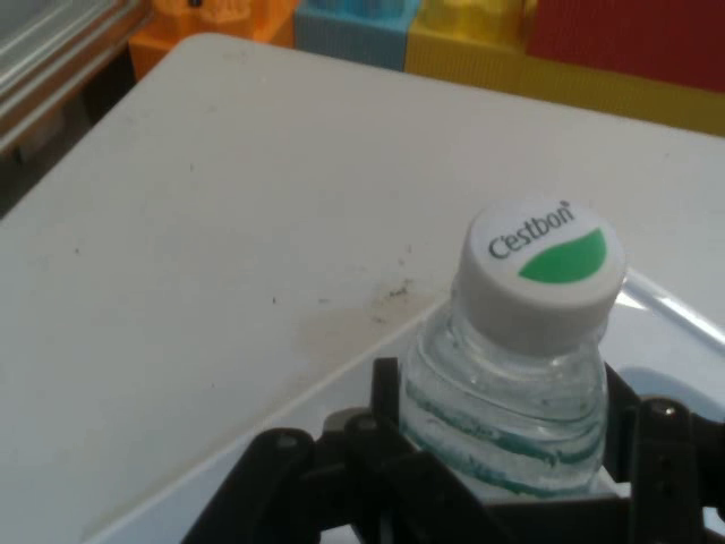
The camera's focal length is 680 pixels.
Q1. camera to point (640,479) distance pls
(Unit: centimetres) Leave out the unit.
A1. 11.2

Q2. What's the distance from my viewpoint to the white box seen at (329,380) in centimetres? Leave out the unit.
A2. 28.9

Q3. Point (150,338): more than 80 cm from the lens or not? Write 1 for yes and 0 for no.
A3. 0

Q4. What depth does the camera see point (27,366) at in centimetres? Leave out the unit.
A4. 37.4

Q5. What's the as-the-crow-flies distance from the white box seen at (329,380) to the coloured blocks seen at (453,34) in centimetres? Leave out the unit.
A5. 69.3

